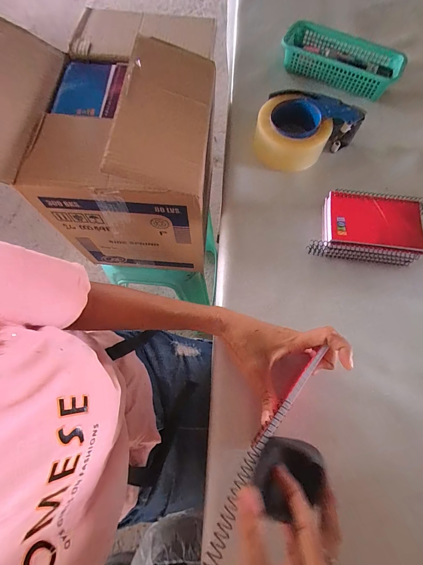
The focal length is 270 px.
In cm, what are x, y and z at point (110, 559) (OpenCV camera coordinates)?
(-33.0, 90.6, 87.4)

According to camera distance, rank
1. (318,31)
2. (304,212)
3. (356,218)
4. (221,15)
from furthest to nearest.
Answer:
(221,15), (318,31), (304,212), (356,218)

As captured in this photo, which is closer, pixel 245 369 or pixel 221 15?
pixel 245 369

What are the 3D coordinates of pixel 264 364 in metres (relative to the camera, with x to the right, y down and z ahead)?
(0.059, 0.092, 0.298)

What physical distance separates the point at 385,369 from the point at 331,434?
11.1cm

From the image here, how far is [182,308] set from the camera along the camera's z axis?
1.107ft

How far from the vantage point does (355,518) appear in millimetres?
301

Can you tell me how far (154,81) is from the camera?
0.46m

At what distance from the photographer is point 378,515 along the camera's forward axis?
307mm

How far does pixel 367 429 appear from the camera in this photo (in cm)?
33.1

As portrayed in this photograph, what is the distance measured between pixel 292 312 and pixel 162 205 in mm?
251

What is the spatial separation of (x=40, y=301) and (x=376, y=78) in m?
0.62

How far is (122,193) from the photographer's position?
0.40m

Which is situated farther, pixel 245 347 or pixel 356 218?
pixel 356 218

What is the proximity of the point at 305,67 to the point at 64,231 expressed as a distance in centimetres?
53.8

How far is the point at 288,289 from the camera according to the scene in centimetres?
38.8

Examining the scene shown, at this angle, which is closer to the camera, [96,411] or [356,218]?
[96,411]

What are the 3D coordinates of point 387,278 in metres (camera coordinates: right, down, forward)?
(0.259, -0.006, 0.392)

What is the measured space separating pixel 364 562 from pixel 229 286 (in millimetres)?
343

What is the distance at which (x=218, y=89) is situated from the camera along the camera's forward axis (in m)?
1.37

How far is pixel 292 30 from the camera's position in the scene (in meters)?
0.49

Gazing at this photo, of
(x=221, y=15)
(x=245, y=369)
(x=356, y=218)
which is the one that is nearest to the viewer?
(x=245, y=369)

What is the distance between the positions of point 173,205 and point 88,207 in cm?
14.0
